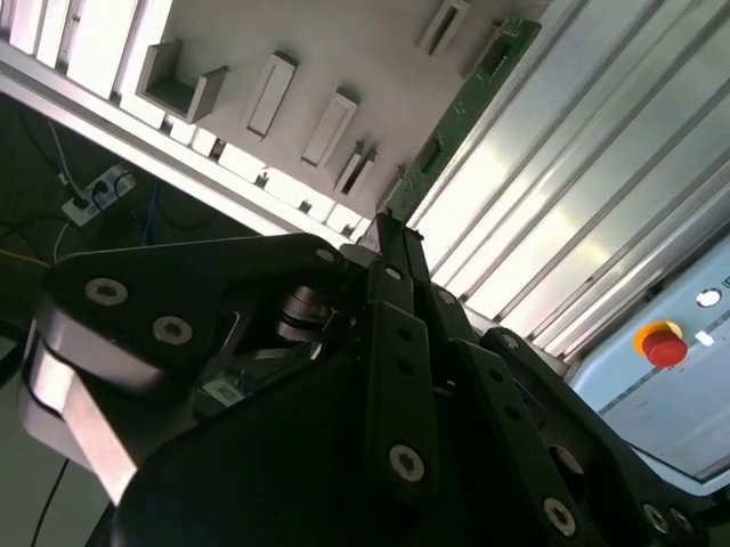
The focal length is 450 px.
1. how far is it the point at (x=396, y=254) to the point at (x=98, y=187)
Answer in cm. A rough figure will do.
About 135cm, straight-line.
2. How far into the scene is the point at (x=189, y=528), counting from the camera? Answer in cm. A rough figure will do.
Depth: 5cm.
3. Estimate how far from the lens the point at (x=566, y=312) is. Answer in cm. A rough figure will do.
It's about 40cm away.
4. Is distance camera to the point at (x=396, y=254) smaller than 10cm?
No.
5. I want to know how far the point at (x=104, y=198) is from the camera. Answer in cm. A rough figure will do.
The camera is 126cm from the point at (x=104, y=198).
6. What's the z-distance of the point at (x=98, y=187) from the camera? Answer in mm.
Approximately 1246mm.
